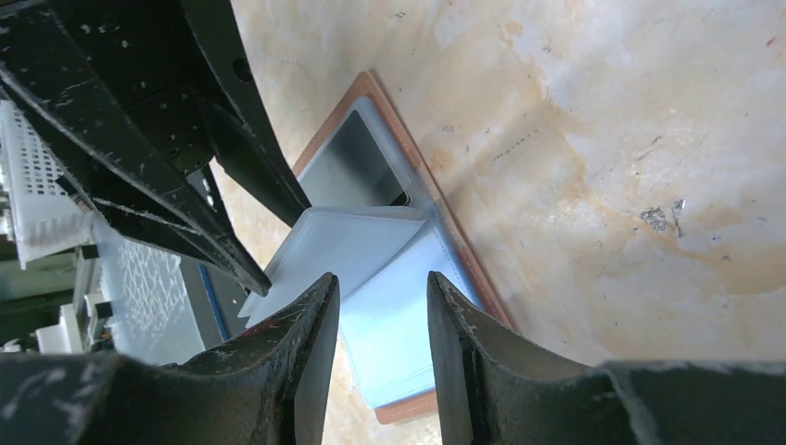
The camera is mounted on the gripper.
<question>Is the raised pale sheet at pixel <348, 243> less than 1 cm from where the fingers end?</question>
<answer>no</answer>
